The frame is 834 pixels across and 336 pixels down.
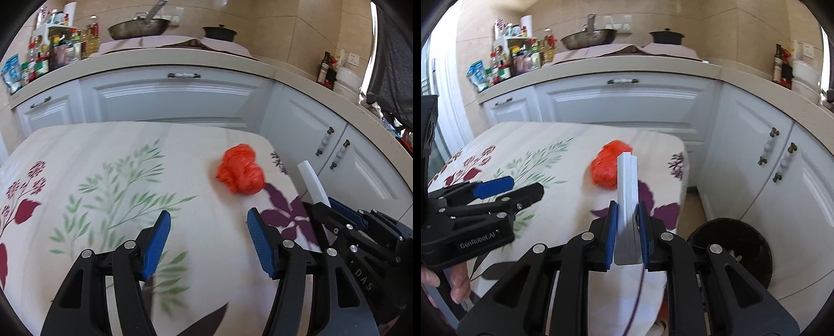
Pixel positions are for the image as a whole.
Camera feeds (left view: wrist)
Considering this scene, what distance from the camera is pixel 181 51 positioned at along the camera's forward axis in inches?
15.78

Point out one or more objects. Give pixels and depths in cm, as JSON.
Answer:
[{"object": "table", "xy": [124, 145], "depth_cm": 26.0}, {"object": "red crumpled bag", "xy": [240, 171], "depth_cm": 19.6}]

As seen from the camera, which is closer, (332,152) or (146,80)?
(332,152)

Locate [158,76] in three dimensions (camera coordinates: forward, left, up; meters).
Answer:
(0.451, 0.172, 0.332)

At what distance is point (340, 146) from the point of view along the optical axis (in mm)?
374

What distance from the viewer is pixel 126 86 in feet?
1.424

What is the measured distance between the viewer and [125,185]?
0.196 metres

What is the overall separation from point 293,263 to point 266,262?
1.7 cm

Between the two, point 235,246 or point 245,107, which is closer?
point 235,246

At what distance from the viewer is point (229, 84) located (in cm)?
55.7

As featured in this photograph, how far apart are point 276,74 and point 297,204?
0.608 m

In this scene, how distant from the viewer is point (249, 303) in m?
0.111

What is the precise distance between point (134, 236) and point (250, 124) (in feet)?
2.376

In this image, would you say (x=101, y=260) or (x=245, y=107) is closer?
(x=101, y=260)

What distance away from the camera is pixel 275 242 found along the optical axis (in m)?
0.076

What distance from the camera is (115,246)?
0.438 feet

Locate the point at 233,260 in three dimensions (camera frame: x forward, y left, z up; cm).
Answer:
(14.5, -2.5, -9.0)

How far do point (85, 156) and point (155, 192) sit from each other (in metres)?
0.165
